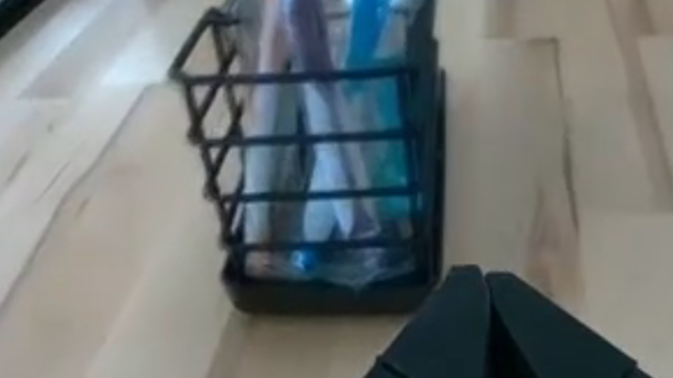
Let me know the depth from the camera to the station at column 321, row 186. ~194 mm
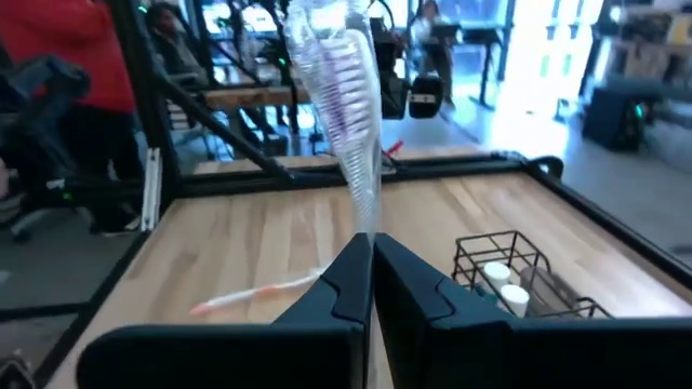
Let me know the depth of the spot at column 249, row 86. ~1646 mm
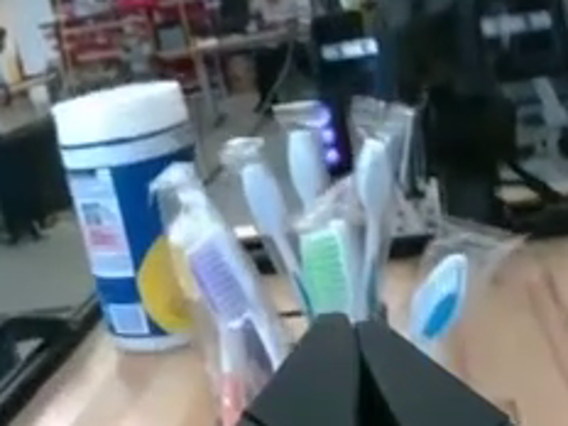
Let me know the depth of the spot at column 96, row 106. ~454 mm
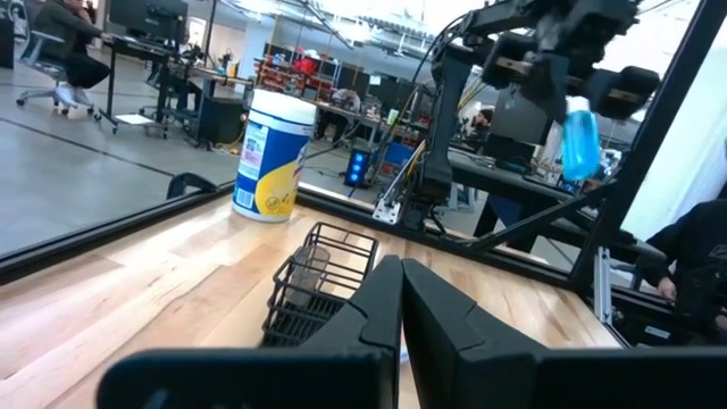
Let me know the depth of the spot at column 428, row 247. ~545 mm
